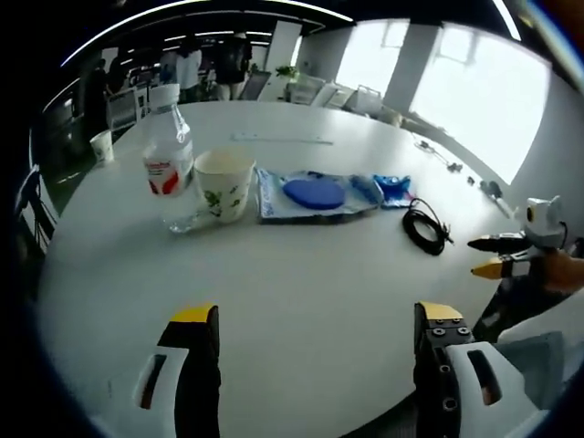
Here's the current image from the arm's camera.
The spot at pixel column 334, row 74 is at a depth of 3.42 meters.
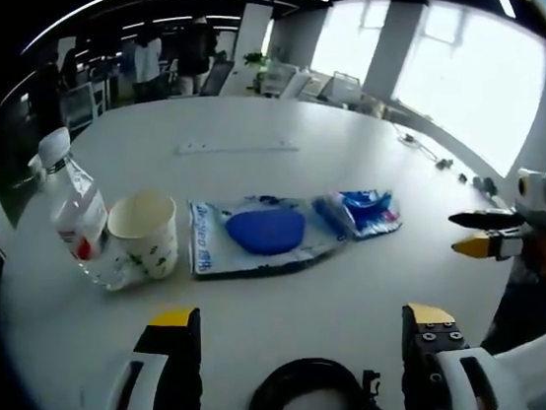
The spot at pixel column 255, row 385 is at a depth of 0.14 meters.
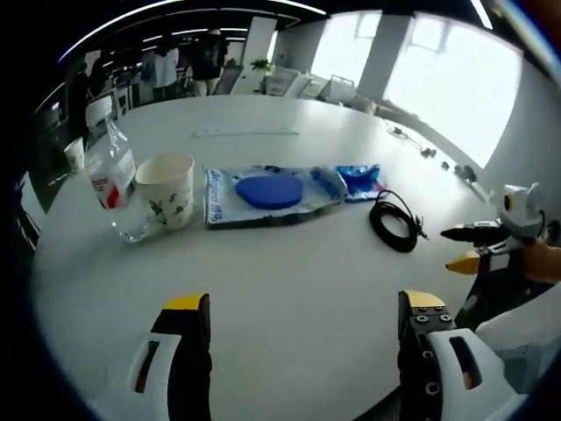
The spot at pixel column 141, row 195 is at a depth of 0.15 meters.
